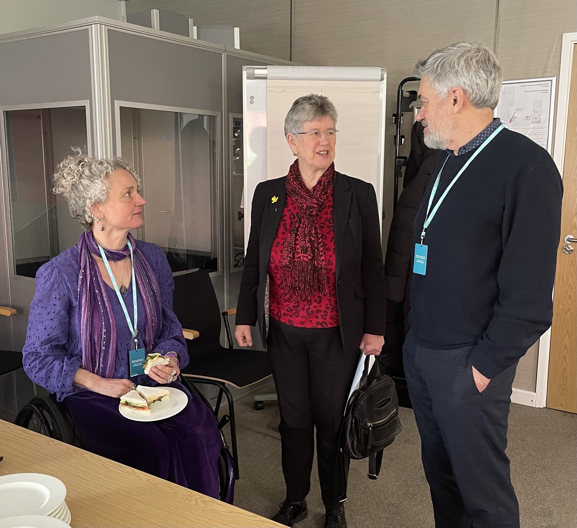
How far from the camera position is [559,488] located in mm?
2781

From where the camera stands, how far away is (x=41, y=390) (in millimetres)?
3326

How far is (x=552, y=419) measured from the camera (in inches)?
142

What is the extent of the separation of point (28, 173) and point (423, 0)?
281 cm

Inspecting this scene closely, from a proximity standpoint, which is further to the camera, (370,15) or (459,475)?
(370,15)

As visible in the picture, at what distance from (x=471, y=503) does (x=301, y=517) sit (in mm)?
977

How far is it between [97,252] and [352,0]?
303 cm

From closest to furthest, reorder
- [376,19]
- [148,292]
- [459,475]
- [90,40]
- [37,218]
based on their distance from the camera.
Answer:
[459,475] < [148,292] < [90,40] < [37,218] < [376,19]

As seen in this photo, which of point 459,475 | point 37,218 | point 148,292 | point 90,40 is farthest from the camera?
point 37,218

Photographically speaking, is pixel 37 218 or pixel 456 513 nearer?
pixel 456 513

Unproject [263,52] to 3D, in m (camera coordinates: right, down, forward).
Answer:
(-0.21, -1.73, 4.64)

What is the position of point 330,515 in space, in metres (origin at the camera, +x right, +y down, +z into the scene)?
(0.18, 1.07, 2.42)

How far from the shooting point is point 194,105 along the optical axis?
10.9 ft

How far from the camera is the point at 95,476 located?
1.28 m

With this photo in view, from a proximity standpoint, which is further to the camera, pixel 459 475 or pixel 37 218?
pixel 37 218

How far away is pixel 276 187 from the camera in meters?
2.36

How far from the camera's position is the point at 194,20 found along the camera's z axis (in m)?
5.06

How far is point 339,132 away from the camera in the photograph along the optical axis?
318 cm

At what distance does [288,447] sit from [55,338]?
107 cm

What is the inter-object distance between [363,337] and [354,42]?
8.85 feet

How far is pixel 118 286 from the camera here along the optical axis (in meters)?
2.12

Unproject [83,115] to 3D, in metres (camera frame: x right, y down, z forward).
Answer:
(-1.05, -0.76, 2.89)

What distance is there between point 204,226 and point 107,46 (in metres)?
1.22
